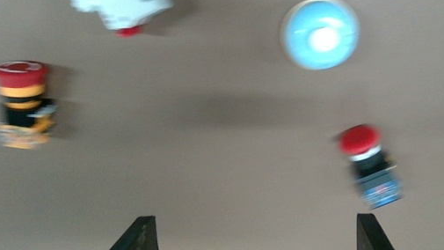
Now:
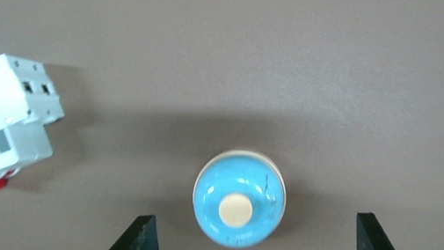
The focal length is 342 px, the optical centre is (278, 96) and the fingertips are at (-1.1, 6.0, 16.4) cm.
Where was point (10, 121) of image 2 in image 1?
out of view
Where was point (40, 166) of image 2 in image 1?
[163, 16]
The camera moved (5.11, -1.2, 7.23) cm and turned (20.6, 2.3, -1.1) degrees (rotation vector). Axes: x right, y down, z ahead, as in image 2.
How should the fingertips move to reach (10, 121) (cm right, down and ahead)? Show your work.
Same point in image 1: out of view, so can't triangulate
Estimated depth ≈ 20.5 cm
Right of the camera ≈ -16.3 cm
Down from the camera ≈ 1.5 cm
Offset = (right, down, depth) − fingertips = (-16.3, 1.5, 20.5) − (-1.1, 6.0, 16.4) = (-15.2, -4.5, 4.1) cm
Is that point where the fingertips would close? no
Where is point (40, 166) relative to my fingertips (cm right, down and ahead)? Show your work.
Same point in image 1: (163, 16)
Lens distortion: small
Corrected for the turn = (163, 16) rotated by (-20.6, -2.3, 1.1) degrees = (150, 138)
Disparity in x = 150 − 40 = 110 px
Pixels from centre = 150 − 278 = -128 px
Depth = (focal length × move right − pixels from centre × move ahead) / disparity = (342 × 5.11 − (-128) × 7.23) / 110 = (1747.62 − (-925.44)) / 110 = 2673.06 / 110 = 24.3 cm
Right of the camera ≈ -17.2 cm
Down from the camera ≈ 5.1 cm
Offset = (right, down, depth) − fingertips = (-17.2, 5.1, 24.3) − (-1.1, 6.0, 16.4) = (-16.1, -0.9, 7.9) cm
Is that point where the fingertips would close? no
